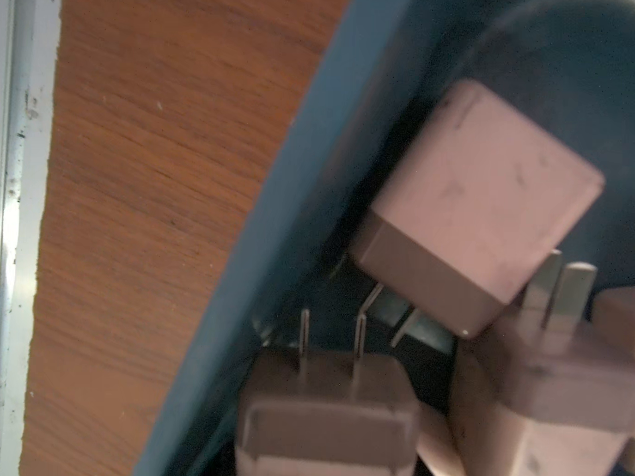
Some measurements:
how far till the fingertips are even with the dark teal storage box @ (x=621, y=58)
[centimeters] Leave out the unit. 3.3
What direction, left or right, puts the gripper in line with the dark teal storage box @ (x=621, y=58)? right
How much should the hand move up or down, in its own frame, to line up with the dark teal storage box @ (x=621, y=58)? [centimeters] Leave out the unit. Count down as positive. -9.6
